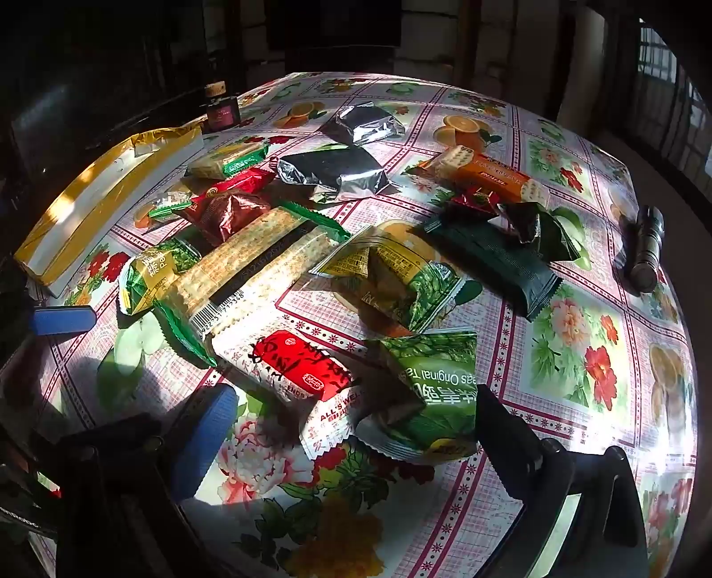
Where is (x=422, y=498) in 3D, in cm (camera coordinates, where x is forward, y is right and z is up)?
(8.7, 2.9, -7.7)

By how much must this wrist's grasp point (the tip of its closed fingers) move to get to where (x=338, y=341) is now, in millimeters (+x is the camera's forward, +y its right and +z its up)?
(1, -7, 20)

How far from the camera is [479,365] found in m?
0.122

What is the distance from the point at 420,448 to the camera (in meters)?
0.087

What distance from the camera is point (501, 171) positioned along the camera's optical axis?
0.672 feet

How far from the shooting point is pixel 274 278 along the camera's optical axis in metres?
0.135

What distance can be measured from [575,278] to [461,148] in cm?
16.8

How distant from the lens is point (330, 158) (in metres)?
0.194

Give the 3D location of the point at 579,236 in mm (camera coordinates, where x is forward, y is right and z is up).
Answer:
(190, 222, 69)

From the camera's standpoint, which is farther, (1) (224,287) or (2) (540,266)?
(2) (540,266)

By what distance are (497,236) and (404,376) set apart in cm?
13.4

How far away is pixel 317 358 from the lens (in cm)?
10.4

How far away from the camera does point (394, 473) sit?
0.310 ft

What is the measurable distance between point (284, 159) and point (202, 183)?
0.367 ft

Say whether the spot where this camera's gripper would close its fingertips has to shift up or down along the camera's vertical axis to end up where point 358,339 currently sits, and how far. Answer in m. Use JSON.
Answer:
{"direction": "up", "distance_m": 0.021}

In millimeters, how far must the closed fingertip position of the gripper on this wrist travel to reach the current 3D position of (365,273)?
54

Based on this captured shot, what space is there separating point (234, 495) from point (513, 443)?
0.107 m

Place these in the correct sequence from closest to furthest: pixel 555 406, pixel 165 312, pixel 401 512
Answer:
pixel 401 512 < pixel 555 406 < pixel 165 312

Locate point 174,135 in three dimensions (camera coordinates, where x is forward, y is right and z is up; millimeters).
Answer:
(297, -276, 269)

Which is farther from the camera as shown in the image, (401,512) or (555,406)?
(555,406)

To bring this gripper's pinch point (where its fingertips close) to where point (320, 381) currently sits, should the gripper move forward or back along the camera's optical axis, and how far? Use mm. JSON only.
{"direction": "back", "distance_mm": 35}

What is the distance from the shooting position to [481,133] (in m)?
0.259

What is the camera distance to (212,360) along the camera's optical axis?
114 millimetres

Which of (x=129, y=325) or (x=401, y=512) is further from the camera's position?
(x=129, y=325)

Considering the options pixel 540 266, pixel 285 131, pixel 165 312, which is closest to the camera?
pixel 165 312

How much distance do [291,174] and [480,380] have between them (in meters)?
0.183

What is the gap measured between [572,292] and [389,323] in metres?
0.141
